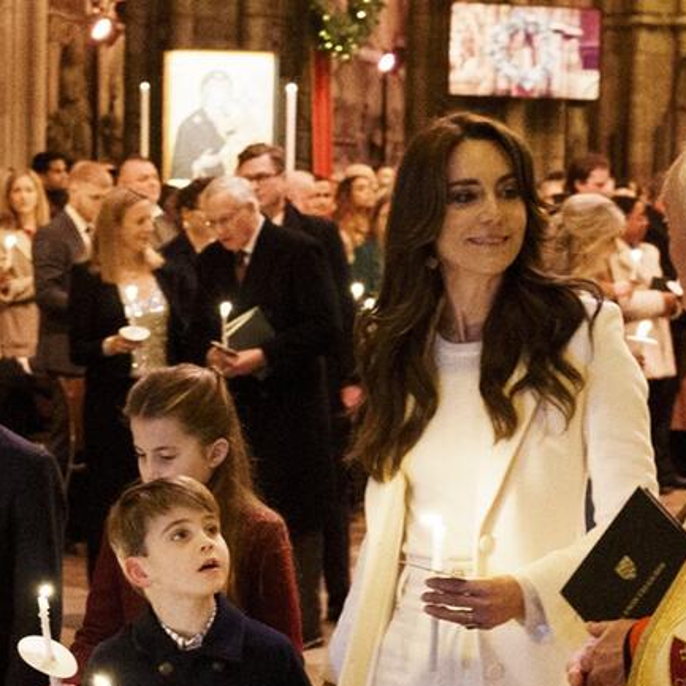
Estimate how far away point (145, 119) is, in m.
11.95
